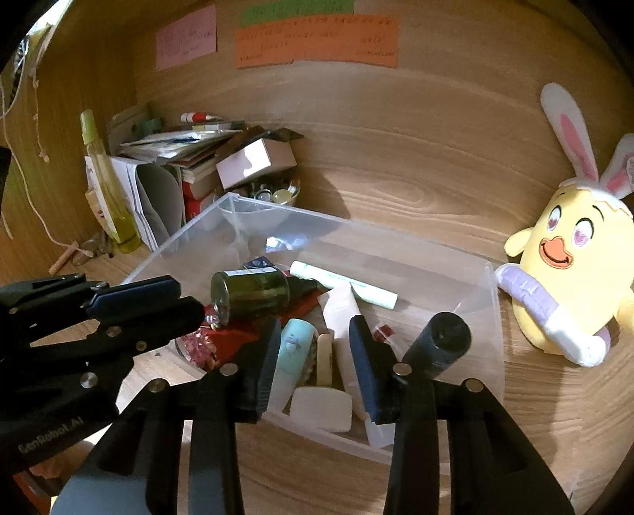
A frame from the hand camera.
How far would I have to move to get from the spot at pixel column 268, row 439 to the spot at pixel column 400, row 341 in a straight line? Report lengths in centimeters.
Straight line: 12.6 cm.
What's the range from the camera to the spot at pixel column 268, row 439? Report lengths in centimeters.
14.0 cm or so.
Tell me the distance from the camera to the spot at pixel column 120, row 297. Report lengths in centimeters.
The spot at pixel column 120, row 297 sits about 8.5 cm away.
